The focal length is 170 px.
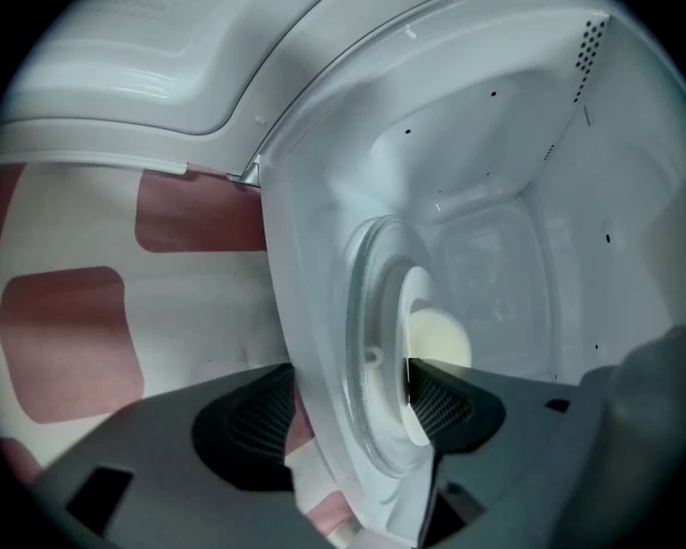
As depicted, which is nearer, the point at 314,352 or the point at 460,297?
the point at 314,352

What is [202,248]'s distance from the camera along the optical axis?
0.080 meters

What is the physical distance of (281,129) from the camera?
6.2 centimetres

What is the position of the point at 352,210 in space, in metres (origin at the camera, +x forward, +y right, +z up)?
(0.113, 0.006, 0.043)

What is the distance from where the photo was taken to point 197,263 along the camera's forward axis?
77mm

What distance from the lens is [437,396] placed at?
0.060m

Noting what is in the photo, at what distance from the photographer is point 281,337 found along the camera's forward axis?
0.103 meters

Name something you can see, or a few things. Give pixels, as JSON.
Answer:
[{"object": "glass turntable", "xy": [368, 322]}]

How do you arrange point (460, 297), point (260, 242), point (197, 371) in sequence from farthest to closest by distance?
point (460, 297), point (260, 242), point (197, 371)

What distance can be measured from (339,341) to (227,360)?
0.063 meters

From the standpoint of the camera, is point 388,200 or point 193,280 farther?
point 388,200

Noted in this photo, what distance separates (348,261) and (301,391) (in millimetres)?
77

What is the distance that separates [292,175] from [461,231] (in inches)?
10.09

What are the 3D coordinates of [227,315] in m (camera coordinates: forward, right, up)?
(0.084, -0.064, -0.023)

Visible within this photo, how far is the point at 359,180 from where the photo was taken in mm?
112

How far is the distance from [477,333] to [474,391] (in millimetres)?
244

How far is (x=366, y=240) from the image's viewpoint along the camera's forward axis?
10.9 cm

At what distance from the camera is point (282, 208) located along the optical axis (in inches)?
3.10
